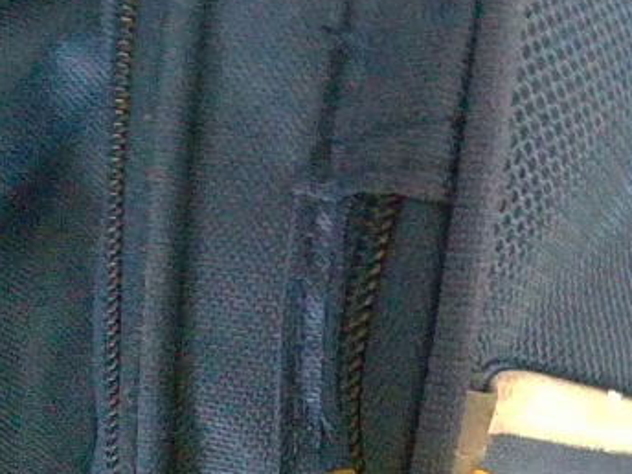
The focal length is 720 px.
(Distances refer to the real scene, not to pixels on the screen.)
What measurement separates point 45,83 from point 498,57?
90 mm

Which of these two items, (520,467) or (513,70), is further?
(520,467)

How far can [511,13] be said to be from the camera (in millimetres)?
73

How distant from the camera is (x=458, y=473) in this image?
0.256 feet

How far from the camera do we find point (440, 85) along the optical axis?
0.076m

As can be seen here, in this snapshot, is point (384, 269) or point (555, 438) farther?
point (555, 438)

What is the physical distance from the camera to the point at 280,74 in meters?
0.093

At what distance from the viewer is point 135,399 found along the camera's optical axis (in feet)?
0.339

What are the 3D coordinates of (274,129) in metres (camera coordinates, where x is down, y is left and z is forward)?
(-0.014, 0.005, 0.094)

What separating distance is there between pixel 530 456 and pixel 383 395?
3.5 centimetres

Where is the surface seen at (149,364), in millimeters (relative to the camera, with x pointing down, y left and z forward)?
(18, 23, 102)

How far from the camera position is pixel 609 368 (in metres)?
0.114

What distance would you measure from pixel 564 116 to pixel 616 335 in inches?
1.83

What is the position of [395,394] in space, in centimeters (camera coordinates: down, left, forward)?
(1.7, -0.9, 7.7)

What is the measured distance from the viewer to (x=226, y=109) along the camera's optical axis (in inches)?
3.77

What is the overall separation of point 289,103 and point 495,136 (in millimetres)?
31

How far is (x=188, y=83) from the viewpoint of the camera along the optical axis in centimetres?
9.5

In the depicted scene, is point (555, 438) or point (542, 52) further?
point (555, 438)

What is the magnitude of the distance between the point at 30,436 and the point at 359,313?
0.095 m

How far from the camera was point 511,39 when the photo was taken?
0.073 meters

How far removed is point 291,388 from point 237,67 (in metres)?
0.043
